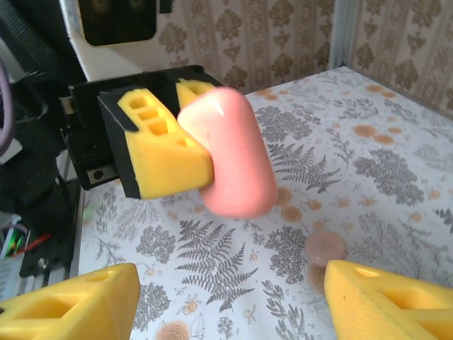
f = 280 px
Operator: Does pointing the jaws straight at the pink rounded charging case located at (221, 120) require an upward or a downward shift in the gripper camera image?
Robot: up
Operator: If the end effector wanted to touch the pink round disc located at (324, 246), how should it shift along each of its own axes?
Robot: Right 4.8 in, down 6.4 in, forward 8.1 in.
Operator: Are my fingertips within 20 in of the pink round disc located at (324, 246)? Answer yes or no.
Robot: Yes.
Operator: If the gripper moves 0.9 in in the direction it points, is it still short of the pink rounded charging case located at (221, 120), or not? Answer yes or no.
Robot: Yes.
